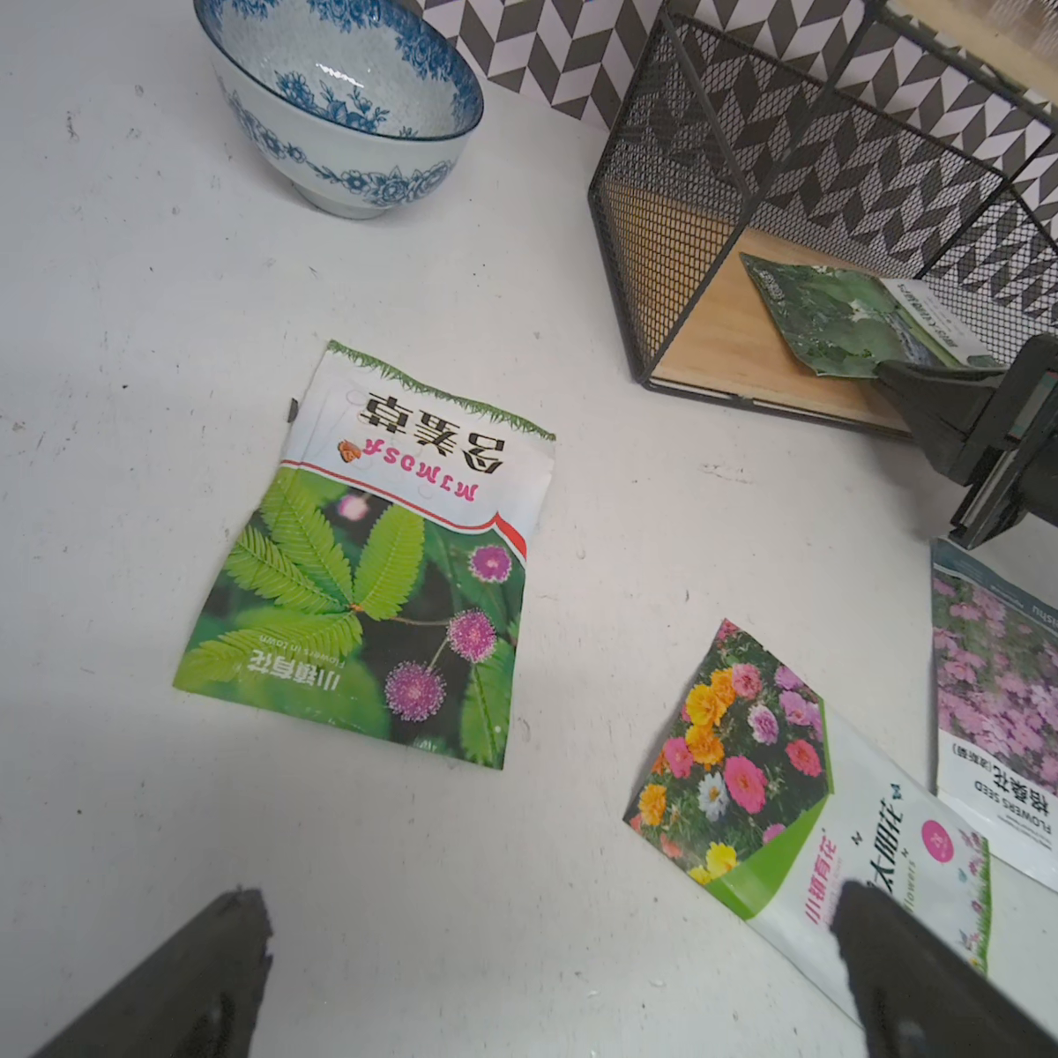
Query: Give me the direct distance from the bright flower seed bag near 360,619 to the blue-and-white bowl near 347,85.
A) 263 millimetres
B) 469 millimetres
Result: A)
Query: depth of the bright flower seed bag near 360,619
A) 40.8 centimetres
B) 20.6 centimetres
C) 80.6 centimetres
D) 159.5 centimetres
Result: B)
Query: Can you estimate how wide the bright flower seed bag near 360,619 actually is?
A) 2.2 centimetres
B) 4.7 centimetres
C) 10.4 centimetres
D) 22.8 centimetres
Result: C)
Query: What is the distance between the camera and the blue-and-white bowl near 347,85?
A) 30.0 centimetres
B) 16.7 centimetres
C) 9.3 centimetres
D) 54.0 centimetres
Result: A)
